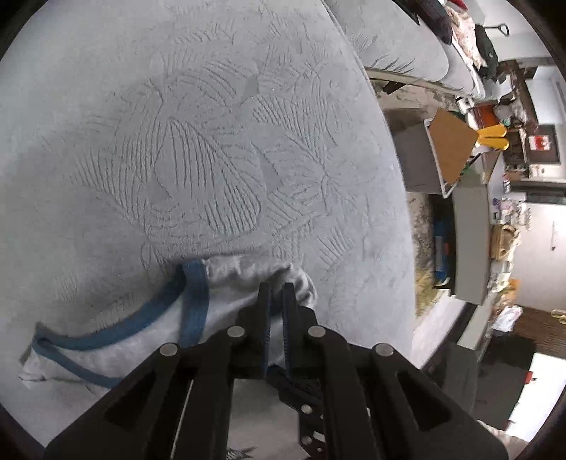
How far do you reckon the spot at pixel (166, 392) is from the spot at pixel (145, 286)?
a) 8.9 cm b) 19.6 cm c) 93.8 cm d) 42.8 cm
-> a
How far is the spot at pixel (194, 301) from where the picture was taken?
a) 11.0 cm b) 21.1 cm c) 40.5 cm
-> a
If I'm looking through this camera, how far away is the spot at pixel (166, 392)?
a) 7.0 cm b) 4.0 cm
-> b
Calculate the distance from the spot at pixel (277, 183) to the spot at pixel (334, 299).
a) 10.6 cm b) 7.3 cm
-> a
The spot at pixel (334, 299) — depth?
a) 17.4 cm b) 9.4 cm c) 32.3 cm d) 5.1 cm
-> a
Estimate depth: the spot at pixel (145, 286).
a) 11.3 cm b) 24.5 cm
-> a
Now find how far the spot at pixel (194, 301) is from the spot at pixel (171, 95).
a) 35.1 cm b) 57.0 cm c) 21.6 cm d) 13.3 cm
-> d
What's the camera depth reading for the spot at pixel (277, 183)?
a) 28.5 cm b) 107.0 cm c) 55.2 cm d) 14.7 cm
-> d
